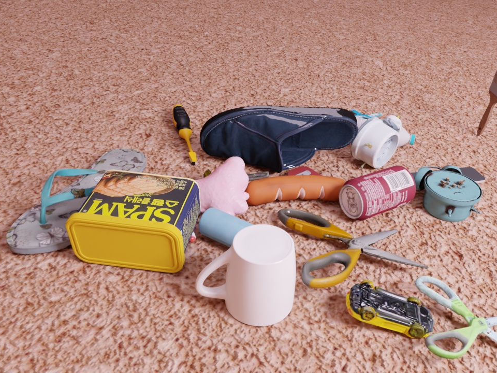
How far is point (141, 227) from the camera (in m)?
0.564
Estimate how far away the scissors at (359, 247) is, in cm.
62.6
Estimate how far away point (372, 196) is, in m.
0.692
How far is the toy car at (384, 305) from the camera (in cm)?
54.7
